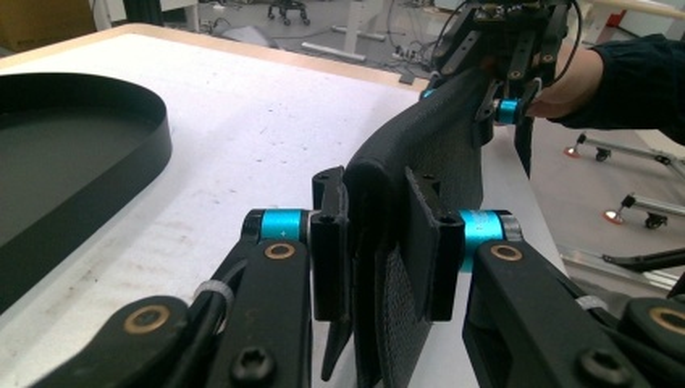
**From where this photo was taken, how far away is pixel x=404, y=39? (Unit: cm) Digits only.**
307.0

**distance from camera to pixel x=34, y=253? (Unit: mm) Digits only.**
159

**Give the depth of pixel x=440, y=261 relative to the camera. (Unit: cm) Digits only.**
7.6

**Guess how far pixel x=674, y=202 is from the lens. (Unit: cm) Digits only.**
152.0

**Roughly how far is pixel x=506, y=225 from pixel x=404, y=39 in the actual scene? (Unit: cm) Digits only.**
331.9

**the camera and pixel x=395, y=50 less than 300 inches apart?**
yes

